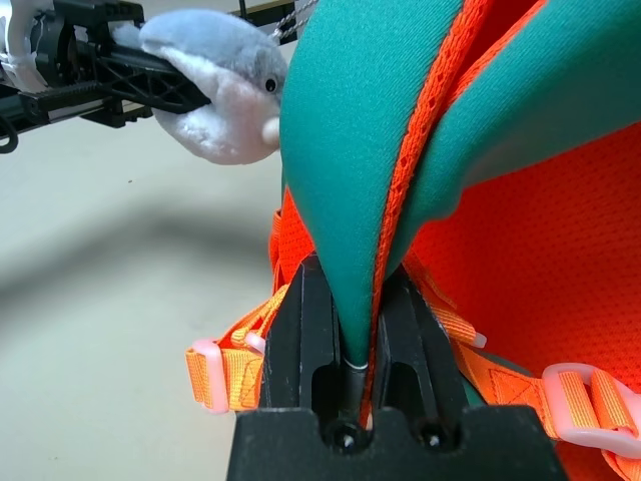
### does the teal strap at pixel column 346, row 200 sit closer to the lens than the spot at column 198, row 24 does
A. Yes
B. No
A

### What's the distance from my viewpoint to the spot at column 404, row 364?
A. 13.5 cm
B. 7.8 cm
B

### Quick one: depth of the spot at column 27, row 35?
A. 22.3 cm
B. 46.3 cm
A

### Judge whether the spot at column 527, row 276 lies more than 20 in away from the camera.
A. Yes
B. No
B

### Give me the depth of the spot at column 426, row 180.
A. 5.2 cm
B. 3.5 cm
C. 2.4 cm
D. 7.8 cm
D

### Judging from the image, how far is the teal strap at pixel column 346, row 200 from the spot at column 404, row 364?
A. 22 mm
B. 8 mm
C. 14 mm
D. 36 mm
D

